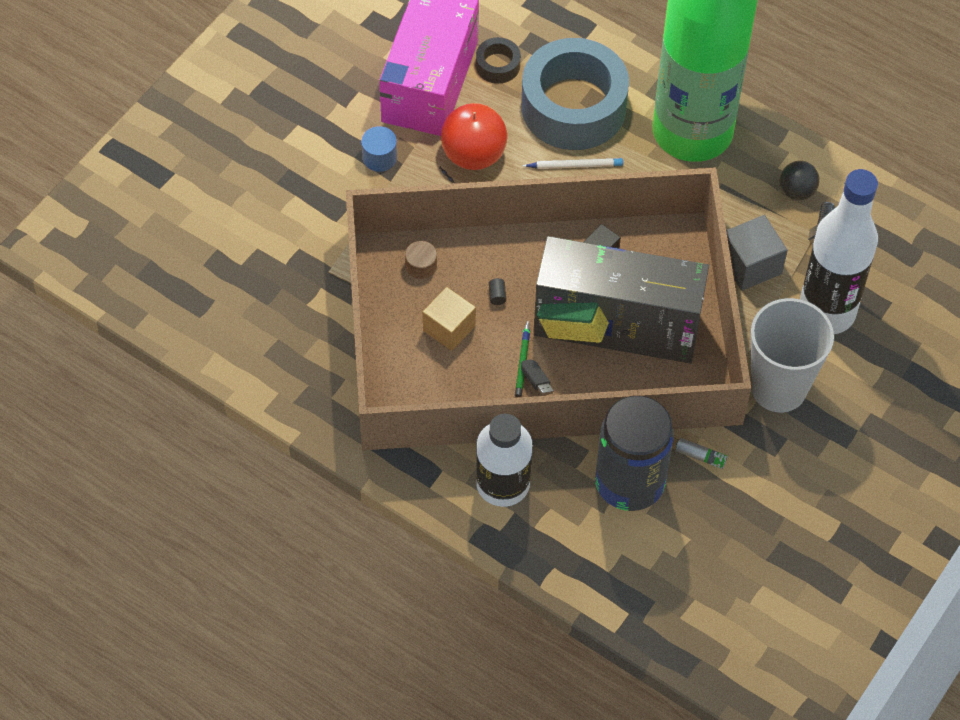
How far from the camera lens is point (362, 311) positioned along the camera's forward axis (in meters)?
2.335

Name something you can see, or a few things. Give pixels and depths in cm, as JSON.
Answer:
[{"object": "plug", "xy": [536, 377], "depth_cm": 227.0}]

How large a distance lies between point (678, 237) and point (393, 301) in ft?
1.006

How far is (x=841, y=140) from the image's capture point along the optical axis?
337.3cm

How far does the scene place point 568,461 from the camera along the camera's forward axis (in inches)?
88.83

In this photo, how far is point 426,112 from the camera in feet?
7.933

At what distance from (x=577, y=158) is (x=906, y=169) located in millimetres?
1053

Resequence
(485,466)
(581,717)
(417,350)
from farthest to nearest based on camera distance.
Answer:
1. (581,717)
2. (417,350)
3. (485,466)

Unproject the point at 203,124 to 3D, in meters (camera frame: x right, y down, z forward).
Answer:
(-0.298, -0.253, 2.456)

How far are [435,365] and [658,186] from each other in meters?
0.297

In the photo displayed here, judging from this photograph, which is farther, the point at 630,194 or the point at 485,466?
the point at 630,194

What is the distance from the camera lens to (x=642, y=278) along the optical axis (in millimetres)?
2241

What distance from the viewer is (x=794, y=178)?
238.2 centimetres

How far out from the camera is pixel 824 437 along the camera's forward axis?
7.455 feet

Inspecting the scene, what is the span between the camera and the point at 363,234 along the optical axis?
7.814 feet

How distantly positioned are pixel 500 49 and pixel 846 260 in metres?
0.503

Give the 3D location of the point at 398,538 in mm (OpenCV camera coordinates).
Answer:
(-109, 238, 3042)

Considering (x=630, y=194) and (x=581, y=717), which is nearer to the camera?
(x=630, y=194)
